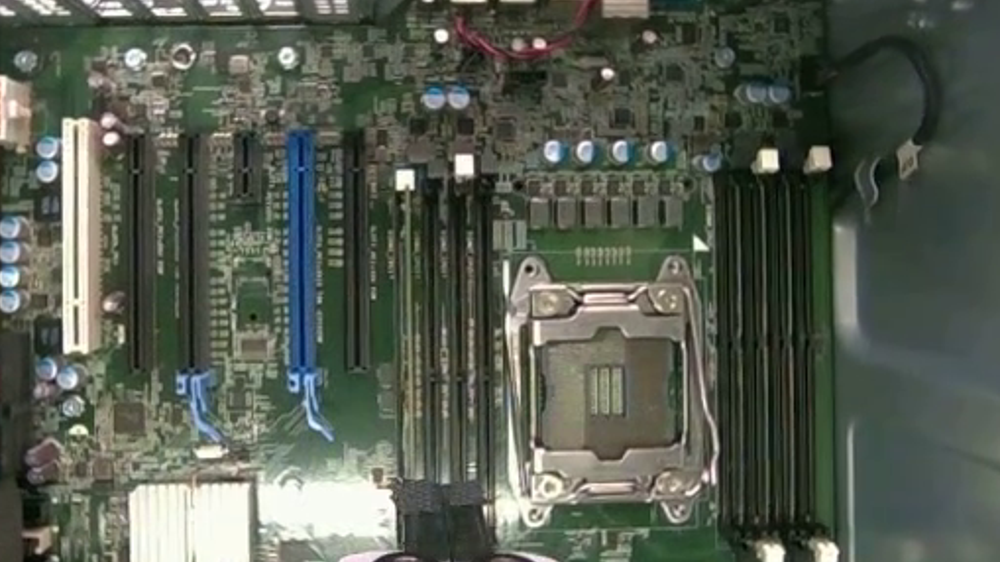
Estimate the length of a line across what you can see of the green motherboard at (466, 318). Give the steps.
Actual size ≈ 30.8 cm
Edge pixels: (31, 329), (828, 310)
Size in pixels = sqrt((828 - 31)^2 + (329 - 310)^2) = 797 px
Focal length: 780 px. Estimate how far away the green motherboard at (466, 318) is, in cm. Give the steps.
Depth = focal length * actual size / size in pixels = 780 * 30.8 / 797 = 30.1 cm
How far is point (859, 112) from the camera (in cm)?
28.7
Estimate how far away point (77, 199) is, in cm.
28.4
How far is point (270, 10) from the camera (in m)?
0.287
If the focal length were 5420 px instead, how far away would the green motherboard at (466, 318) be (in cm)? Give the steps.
Depth = focal length * actual size / size in pixels = 5420 * 30.8 / 797 = 209.5 cm
